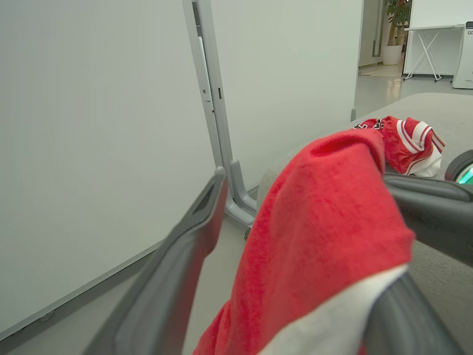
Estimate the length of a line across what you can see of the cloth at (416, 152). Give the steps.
Physical size ≈ 14.5 cm
Opposite edges: (383, 118), (436, 173)
Apparent size = √((436 − 383)² + (173 − 118)²) = 76 px
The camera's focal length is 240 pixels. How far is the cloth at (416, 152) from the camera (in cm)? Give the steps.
Distance = focal length × physical size / apparent size = 240 × 14.5 / 76 = 45.8 cm
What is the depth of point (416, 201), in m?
0.10
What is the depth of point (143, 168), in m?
0.68
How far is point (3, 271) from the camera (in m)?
0.50
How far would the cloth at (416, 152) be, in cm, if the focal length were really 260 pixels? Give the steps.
Distance = focal length × physical size / apparent size = 260 × 14.5 / 76 = 49.6 cm
